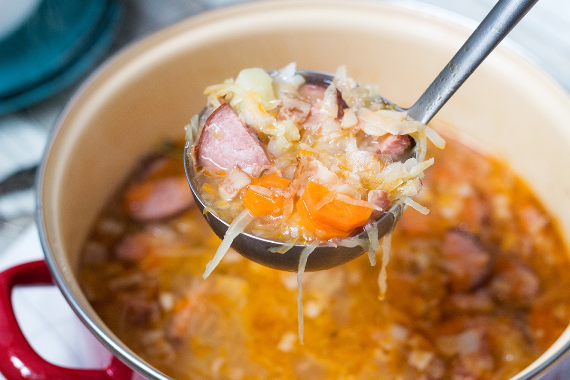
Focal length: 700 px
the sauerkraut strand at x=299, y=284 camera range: 27.4cm
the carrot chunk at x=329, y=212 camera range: 26.0cm
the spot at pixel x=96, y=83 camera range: 37.3cm
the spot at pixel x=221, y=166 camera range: 28.9cm
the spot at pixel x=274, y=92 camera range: 31.2cm
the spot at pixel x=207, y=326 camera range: 37.1cm
